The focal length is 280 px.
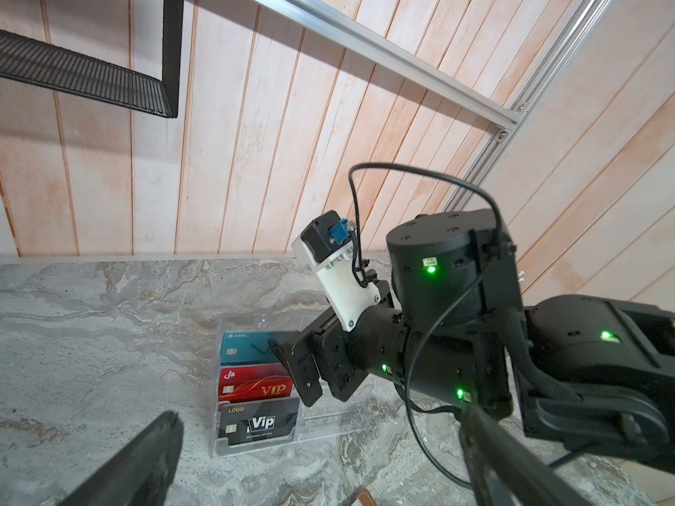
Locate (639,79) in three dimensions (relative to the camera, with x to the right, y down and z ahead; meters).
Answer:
(0.561, -0.302, 0.581)

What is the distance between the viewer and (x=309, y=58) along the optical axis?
0.438 metres

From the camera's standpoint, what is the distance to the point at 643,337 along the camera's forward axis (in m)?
0.158

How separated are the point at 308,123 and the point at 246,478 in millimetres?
481

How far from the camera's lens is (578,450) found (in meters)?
0.157

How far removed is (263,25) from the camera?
1.260 feet

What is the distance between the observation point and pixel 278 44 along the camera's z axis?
0.406 metres

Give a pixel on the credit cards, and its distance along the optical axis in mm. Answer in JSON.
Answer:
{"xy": [257, 385], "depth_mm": 307}

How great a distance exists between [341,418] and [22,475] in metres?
0.317

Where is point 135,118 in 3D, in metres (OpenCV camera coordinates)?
(-0.270, -0.167, 0.365)

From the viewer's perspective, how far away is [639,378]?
5.60 inches

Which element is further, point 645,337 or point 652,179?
point 652,179

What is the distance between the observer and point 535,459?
0.070 metres

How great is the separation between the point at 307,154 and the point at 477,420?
50.3 centimetres

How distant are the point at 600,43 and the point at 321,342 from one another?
0.808 meters

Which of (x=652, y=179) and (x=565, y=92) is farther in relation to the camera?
(x=565, y=92)

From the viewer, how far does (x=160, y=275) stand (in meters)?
0.428

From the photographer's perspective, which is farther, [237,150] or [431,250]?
[237,150]
